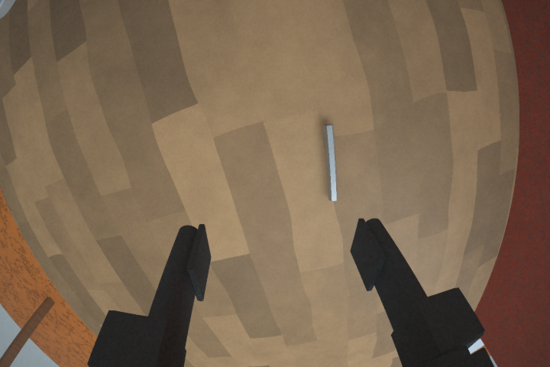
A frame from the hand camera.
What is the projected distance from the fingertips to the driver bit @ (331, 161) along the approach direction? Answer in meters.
About 0.087m

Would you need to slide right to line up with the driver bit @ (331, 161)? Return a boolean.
True

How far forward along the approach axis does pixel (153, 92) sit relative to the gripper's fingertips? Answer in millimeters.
About 106mm

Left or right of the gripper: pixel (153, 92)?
Left

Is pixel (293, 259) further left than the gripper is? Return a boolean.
False

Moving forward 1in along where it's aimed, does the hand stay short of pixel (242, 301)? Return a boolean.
True

